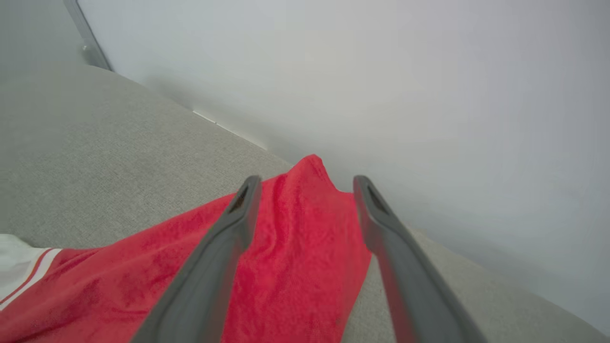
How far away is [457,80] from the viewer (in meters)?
0.295

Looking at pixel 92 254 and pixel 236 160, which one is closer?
pixel 92 254

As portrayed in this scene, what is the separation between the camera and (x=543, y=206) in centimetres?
34.0

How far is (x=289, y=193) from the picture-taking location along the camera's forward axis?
28.6 cm

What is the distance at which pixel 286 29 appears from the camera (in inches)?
14.29

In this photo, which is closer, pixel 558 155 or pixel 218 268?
pixel 218 268

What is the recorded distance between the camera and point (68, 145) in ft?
1.031

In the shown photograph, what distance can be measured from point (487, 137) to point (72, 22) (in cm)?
108.6

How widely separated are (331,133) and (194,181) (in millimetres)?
261

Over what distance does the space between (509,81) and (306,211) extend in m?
0.290

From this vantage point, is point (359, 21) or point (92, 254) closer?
point (92, 254)

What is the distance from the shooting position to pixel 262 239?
25.4cm

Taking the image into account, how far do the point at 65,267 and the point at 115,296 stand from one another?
2.38 inches

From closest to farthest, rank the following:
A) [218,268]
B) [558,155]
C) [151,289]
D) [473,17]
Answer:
[218,268] → [151,289] → [473,17] → [558,155]

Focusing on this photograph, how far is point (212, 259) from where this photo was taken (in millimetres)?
69

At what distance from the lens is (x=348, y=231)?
279 mm

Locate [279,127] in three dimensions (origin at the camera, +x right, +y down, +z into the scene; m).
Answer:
(-0.052, -0.092, 0.510)

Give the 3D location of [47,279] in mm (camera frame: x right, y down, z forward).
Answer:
(-221, 96, 185)

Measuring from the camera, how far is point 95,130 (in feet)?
1.115

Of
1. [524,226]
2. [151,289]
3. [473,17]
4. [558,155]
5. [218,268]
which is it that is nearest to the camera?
[218,268]

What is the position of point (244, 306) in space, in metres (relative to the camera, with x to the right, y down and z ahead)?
(-0.054, 0.127, 0.210)

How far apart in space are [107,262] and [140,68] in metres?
0.657

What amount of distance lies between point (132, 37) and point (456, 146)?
77.6 cm
